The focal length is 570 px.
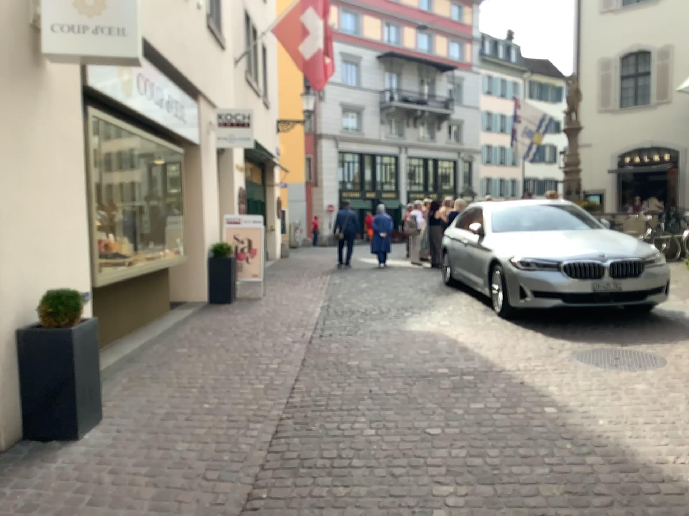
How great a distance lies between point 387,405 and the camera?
392 centimetres

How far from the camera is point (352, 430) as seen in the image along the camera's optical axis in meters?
3.54

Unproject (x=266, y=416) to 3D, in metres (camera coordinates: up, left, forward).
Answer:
(-1.07, 0.49, 3.85)

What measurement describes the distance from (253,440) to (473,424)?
1356mm

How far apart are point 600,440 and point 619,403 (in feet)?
2.17

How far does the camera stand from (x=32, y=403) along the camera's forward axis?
3.46m

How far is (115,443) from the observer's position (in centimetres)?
342

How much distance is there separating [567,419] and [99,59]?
155 inches

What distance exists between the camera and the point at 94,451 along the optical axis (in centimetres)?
330

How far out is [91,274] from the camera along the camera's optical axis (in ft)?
15.7

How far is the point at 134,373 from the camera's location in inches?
191

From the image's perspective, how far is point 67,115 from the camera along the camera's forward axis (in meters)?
4.13

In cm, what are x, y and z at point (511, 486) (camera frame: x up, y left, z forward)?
(-110, -83, 273)

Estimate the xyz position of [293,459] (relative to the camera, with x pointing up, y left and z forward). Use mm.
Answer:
(-1126, 254, 3176)

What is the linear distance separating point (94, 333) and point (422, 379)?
2.44 m

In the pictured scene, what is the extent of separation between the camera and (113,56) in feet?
13.0

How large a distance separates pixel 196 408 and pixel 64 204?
1.75 m
